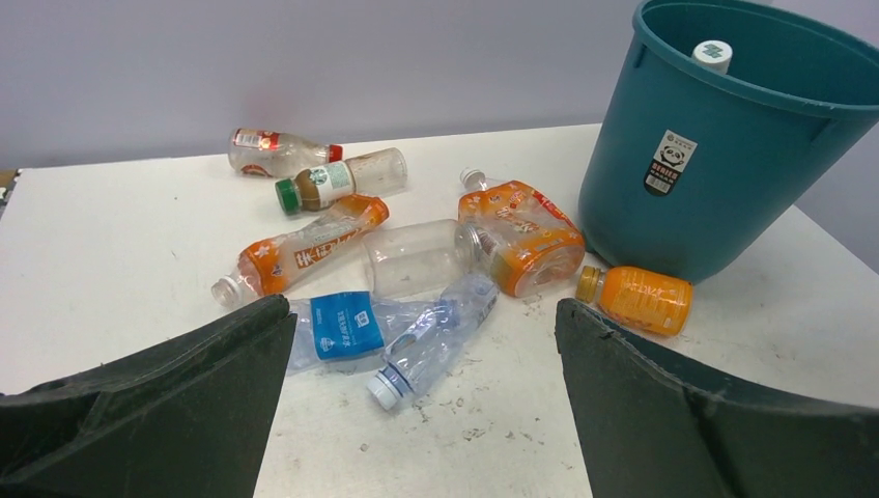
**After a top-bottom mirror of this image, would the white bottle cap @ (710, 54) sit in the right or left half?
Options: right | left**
right

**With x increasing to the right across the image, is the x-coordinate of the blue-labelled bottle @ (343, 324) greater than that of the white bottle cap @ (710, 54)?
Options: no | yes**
no

